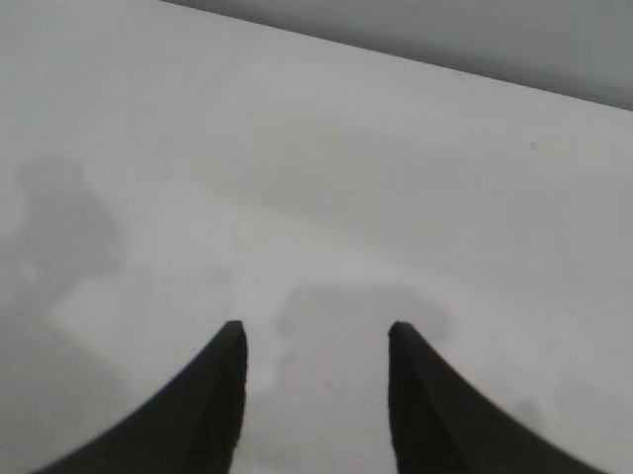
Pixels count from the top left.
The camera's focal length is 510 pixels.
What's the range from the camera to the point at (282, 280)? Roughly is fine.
252 mm

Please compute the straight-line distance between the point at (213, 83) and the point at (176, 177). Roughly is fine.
77 mm

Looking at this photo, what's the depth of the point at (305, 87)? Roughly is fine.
328 mm

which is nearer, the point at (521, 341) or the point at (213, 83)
The point at (521, 341)

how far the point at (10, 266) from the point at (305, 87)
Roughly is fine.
195 mm

